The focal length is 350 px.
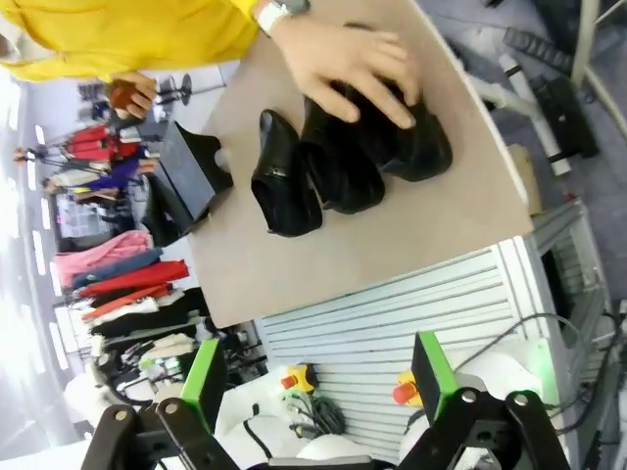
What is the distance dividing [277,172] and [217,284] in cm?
68.0

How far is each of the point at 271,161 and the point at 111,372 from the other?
748mm

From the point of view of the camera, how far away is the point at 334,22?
0.530 meters

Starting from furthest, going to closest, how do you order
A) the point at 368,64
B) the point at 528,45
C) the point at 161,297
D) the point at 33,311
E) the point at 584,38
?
the point at 33,311, the point at 161,297, the point at 528,45, the point at 584,38, the point at 368,64

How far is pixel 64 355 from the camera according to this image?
513.7 centimetres

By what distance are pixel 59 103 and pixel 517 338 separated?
8442 millimetres

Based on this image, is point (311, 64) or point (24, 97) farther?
point (24, 97)

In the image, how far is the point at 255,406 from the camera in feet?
3.522

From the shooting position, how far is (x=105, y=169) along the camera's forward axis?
4.402m

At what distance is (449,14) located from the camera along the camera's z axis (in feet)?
3.648

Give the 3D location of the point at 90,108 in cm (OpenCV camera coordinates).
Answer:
(-486.1, -285.8, 623.8)

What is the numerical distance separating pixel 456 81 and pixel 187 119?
3.665 m

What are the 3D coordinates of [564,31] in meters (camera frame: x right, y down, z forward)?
(0.670, -0.561, 0.665)

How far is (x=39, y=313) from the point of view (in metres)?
4.648

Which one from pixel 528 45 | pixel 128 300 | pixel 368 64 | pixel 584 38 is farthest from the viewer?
pixel 128 300

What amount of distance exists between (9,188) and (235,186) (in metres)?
5.822

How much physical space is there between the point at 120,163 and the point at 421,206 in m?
5.070

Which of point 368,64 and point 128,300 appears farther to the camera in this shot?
point 128,300

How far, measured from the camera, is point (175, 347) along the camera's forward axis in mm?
2157

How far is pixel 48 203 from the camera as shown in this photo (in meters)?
5.676

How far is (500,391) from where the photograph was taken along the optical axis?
49.0cm

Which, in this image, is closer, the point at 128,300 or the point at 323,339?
the point at 323,339

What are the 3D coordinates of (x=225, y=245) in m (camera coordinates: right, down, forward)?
(-0.272, 0.015, 1.056)
